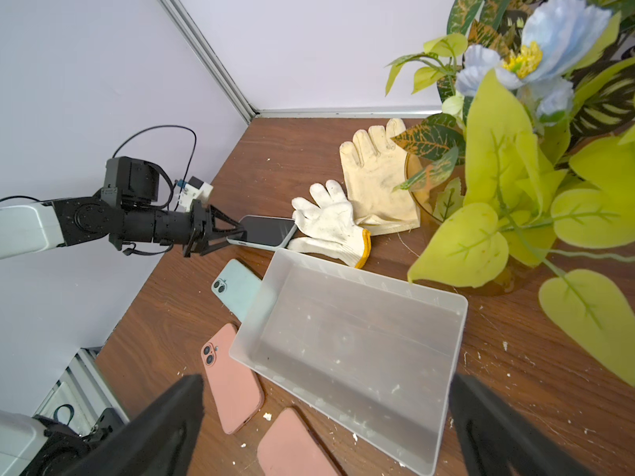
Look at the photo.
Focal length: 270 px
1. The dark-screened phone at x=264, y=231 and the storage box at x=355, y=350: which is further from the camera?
the dark-screened phone
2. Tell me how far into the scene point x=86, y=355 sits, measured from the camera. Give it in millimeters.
605 millimeters
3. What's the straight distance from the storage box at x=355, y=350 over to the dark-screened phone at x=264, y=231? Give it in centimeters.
29.0 centimeters
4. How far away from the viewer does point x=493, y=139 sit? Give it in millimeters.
145 millimeters
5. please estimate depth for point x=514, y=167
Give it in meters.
0.152 meters
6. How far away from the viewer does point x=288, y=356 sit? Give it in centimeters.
41.5 centimeters
